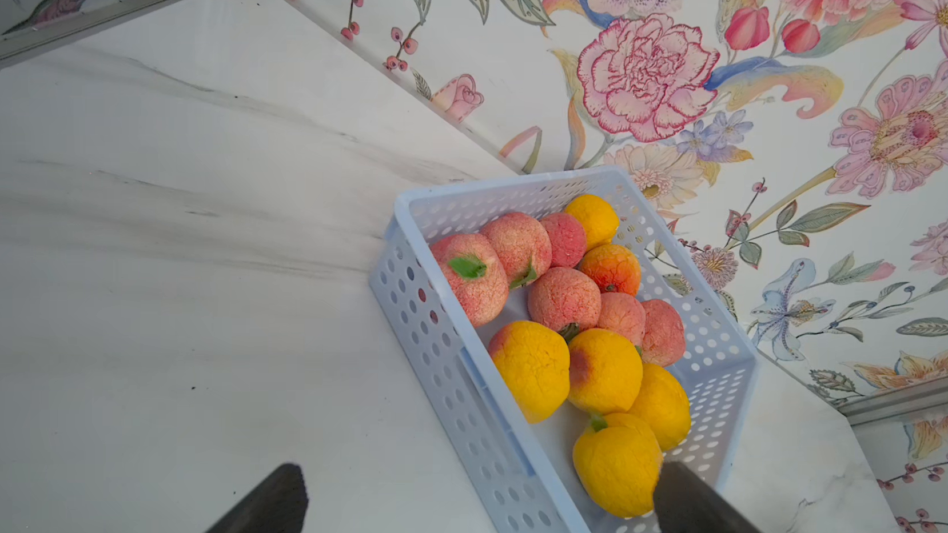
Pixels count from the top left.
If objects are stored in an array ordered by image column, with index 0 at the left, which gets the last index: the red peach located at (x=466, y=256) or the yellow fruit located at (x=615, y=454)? the yellow fruit
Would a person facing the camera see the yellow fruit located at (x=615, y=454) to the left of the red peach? yes
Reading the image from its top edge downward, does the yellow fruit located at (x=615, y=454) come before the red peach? no
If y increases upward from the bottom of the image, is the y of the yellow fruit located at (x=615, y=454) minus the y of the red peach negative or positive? negative
